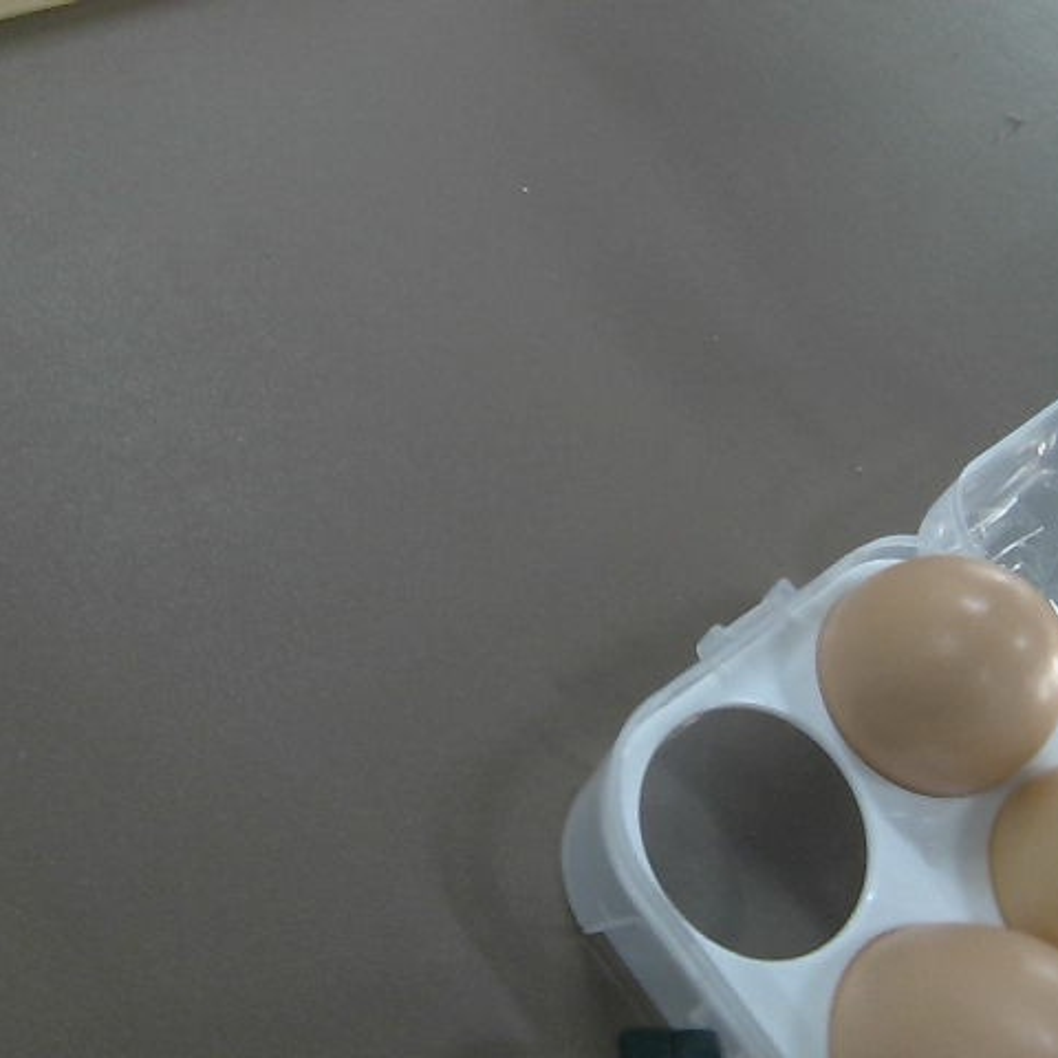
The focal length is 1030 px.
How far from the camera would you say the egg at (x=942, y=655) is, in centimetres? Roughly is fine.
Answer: Approximately 17 centimetres.
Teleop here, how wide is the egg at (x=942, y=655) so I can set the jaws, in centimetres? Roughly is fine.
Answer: Approximately 4 centimetres.
